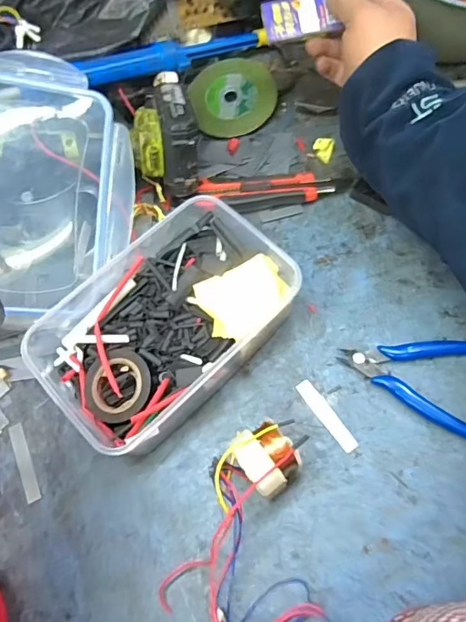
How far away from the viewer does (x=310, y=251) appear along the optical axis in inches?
18.59

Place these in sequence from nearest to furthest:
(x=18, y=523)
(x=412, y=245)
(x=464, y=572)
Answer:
1. (x=464, y=572)
2. (x=18, y=523)
3. (x=412, y=245)

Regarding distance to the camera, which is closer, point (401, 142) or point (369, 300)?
point (401, 142)

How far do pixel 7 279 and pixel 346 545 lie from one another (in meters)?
0.374

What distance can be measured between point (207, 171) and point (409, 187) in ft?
0.721

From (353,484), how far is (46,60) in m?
0.437

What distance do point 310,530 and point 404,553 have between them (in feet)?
0.223

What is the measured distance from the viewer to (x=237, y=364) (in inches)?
16.85

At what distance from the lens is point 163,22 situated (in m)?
0.544

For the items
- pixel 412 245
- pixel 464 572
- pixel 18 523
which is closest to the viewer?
pixel 464 572

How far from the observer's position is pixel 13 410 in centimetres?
44.1

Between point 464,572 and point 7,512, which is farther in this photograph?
point 7,512

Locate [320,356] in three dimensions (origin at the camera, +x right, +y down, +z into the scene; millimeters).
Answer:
(77, 39, 425)

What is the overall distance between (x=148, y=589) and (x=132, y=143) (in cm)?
36.5

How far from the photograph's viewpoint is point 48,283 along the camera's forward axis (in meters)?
0.472

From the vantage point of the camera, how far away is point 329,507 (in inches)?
14.80

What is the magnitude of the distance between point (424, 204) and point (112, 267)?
27.7cm

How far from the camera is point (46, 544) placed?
0.391 m

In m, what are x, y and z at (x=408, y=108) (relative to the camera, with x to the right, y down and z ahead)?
(0.139, -0.160, 0.369)

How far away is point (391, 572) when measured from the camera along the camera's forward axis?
0.353m

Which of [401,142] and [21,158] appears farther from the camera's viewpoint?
[21,158]

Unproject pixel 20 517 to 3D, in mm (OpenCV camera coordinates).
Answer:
(-166, 160, 402)

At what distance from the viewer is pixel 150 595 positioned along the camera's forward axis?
0.367 meters
